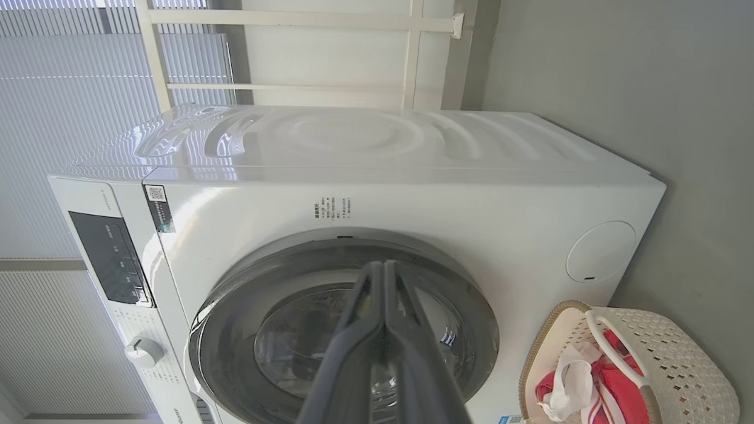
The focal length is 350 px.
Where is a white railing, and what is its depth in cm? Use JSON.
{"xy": [416, 23], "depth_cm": 101.6}
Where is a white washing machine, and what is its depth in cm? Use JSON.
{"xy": [239, 203], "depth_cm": 41.3}
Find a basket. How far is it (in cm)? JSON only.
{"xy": [686, 388], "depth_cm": 34.3}
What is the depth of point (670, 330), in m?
0.411
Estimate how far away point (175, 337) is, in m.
0.505
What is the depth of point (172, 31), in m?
1.036
